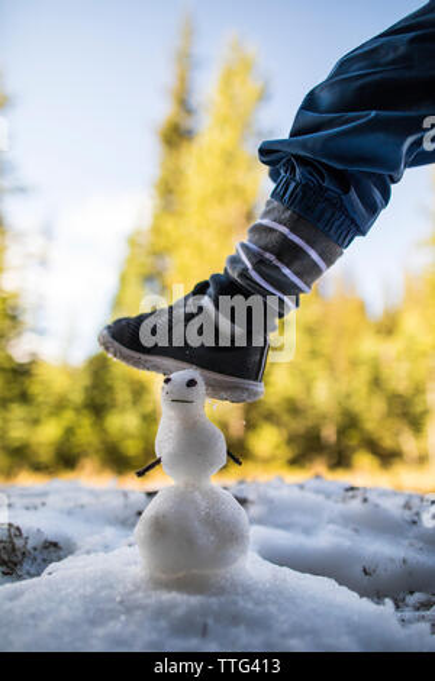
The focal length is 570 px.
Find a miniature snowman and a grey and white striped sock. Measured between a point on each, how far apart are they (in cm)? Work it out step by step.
Miniature snowman: at (193, 497), depth ≈ 45.6 cm
Grey and white striped sock: at (282, 255), depth ≈ 50.7 cm
Offset in the image plane ≈ 21.5 cm
Depth offset = 50.7 - 45.6 = 5.1 cm
Total distance = √(offset in the image plane² + depth offset²) = √(21.5² + 5.1²) = 22.1 cm
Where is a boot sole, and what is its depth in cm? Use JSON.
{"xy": [171, 365], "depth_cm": 60.9}
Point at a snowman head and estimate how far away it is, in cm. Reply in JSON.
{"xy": [183, 391], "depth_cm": 46.8}
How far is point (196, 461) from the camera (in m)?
0.463
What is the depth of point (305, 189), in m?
0.499
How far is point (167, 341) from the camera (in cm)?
60.7
